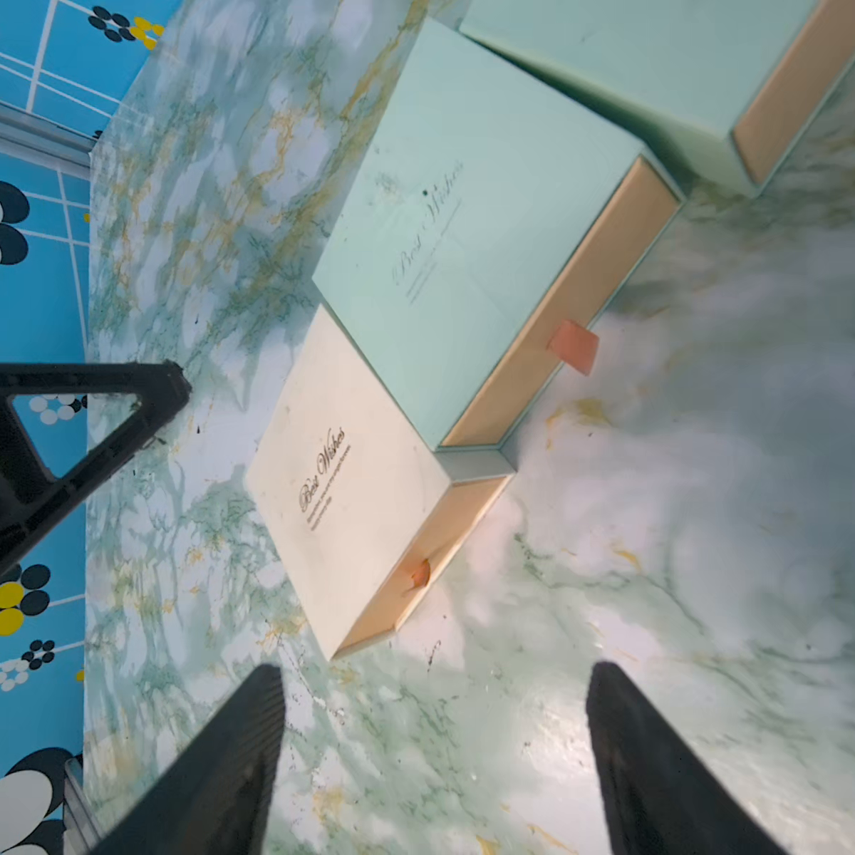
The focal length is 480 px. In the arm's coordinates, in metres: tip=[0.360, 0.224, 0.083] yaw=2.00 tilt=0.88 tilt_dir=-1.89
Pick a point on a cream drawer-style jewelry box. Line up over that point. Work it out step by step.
Cream drawer-style jewelry box: pixel (370, 506)
Going straight down, the gripper lands at: (578, 611)
Offset right in the image: about -0.059 m
Offset up in the image: about 0.028 m
Image right, in the arm's axes = (cos(yaw), sin(yaw)) = (cos(2.00), sin(2.00)) = (-0.416, 0.909)
Image up, in the arm's axes = (-sin(yaw), cos(yaw)) = (-0.909, -0.416)
Move = offset right * image right + offset up * image up = -0.059 * (-0.416, 0.909) + 0.028 * (-0.909, -0.416) = (-0.001, -0.065) m
New position = tip + move = (0.360, 0.224) + (-0.001, -0.065) = (0.359, 0.159) m
Distance to move = sqrt((-0.001)^2 + (-0.065)^2) = 0.065 m
Lined up before moving (within 0.02 m)? 0.065 >= 0.02, so no
